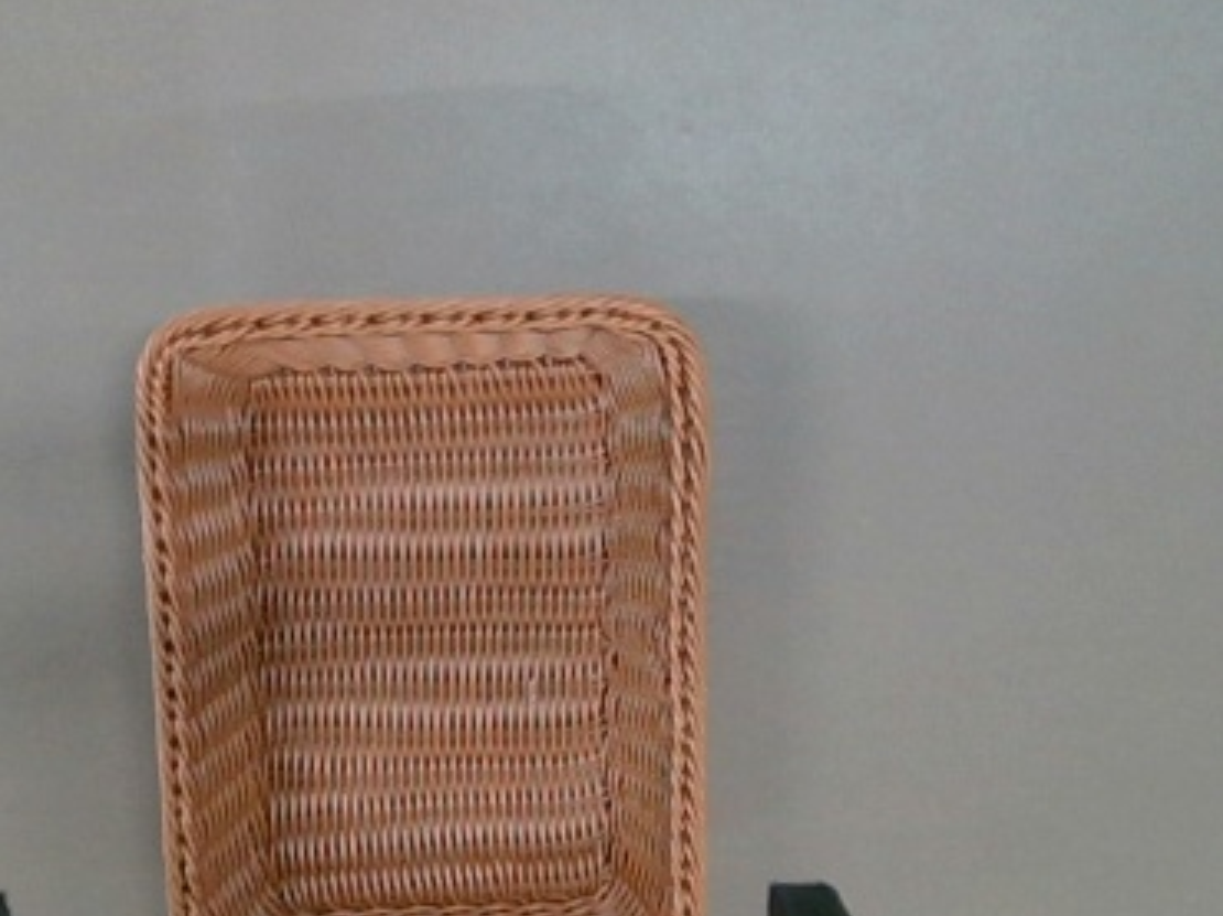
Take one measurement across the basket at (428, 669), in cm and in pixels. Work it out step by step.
Real span ≈ 24.6 cm
Edges: (157, 675), (705, 667)
Span in pixels = √((705 − 157)² + (675 − 667)²) = 548 px
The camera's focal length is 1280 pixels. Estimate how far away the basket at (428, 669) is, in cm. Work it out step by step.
Distance from the camera = focal length × real span ÷ span in pixels = 1280 × 24.6 ÷ 548 = 57.5 cm
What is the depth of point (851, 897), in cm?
64.0
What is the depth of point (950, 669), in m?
0.621
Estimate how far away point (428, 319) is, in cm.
56.2
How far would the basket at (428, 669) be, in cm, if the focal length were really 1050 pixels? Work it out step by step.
Distance from the camera = focal length × real span ÷ span in pixels = 1050 × 24.6 ÷ 548 = 47.1 cm
